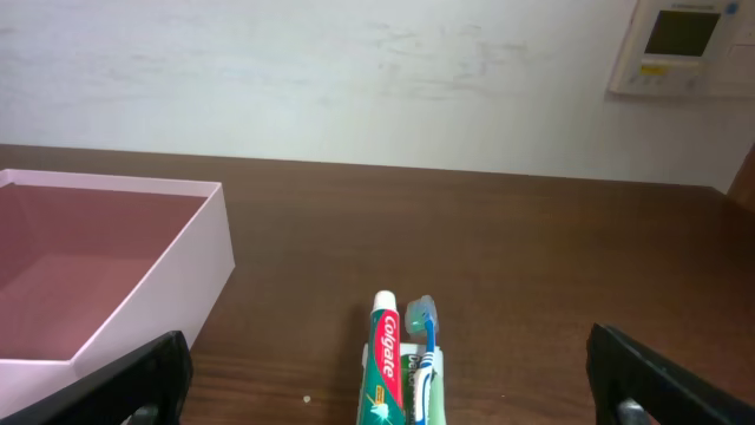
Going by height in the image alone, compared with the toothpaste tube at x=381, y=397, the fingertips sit higher.
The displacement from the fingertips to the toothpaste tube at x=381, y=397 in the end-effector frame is 0.004 m to the right, 0.115 m down and 0.082 m forward.
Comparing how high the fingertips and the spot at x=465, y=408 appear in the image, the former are higher.
